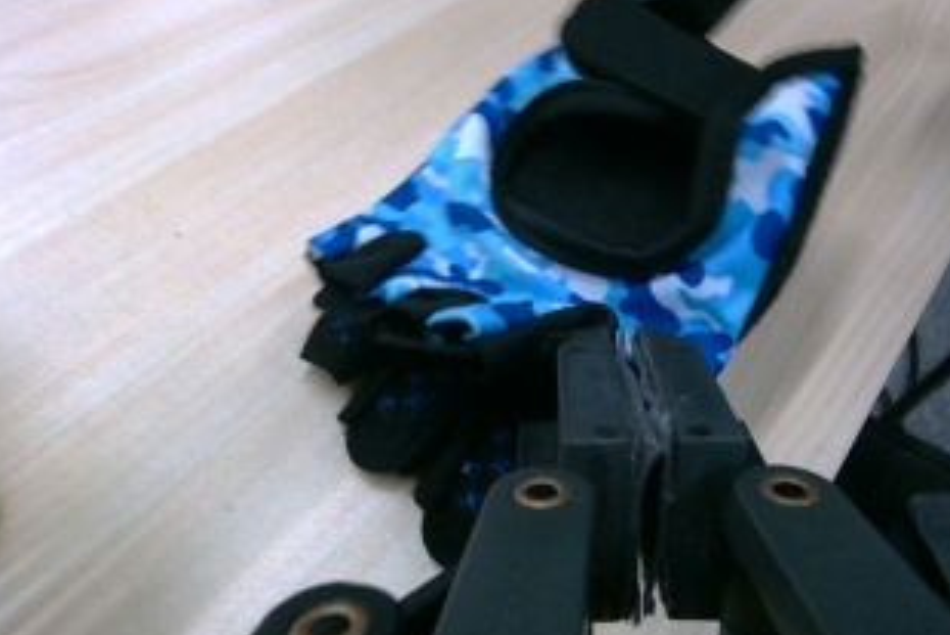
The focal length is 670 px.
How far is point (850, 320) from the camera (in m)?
0.179
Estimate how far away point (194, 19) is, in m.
0.223
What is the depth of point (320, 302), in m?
0.151
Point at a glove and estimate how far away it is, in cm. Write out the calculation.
Position in the image: (605, 207)
Edge pixels: (350, 449), (799, 55)
Apparent size = √((799 - 350)² + (449 - 55)²) = 597 px
Physical size ≈ 12.3 cm
Distance = focal length · physical size / apparent size = 670 · 12.3 / 597 = 13.8 cm
